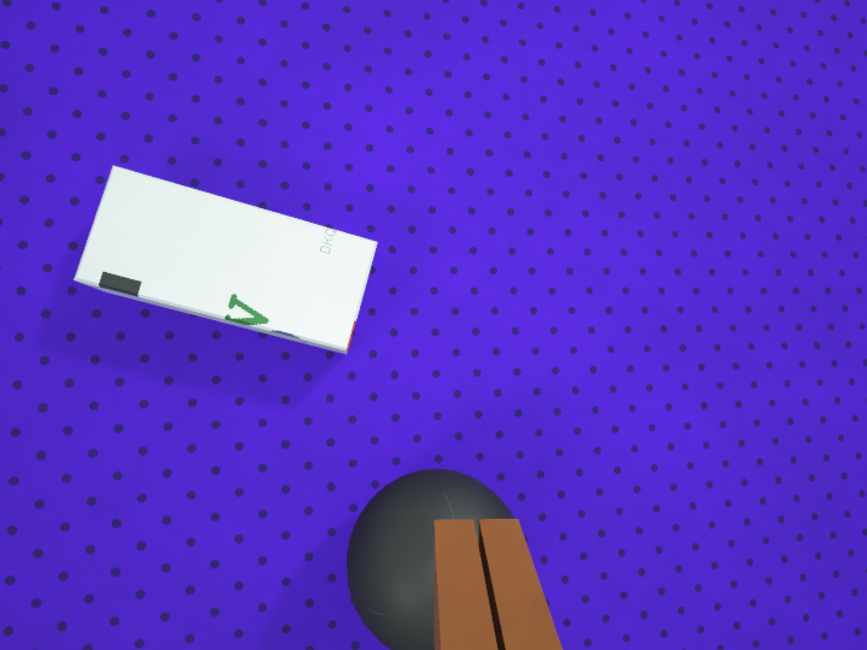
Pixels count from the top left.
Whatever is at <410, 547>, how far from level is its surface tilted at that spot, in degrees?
36

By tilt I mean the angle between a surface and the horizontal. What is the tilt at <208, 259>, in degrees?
0

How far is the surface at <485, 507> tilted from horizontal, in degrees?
56

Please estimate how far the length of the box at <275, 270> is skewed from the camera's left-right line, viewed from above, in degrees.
14

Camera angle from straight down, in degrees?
11

